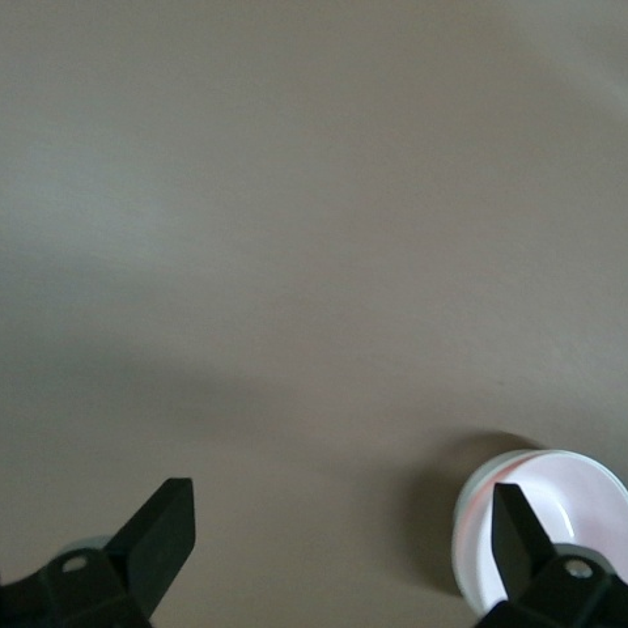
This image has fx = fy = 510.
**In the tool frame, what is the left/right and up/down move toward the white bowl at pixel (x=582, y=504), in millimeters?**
right by 139 / down by 66

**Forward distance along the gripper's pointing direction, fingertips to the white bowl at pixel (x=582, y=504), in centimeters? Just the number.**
14

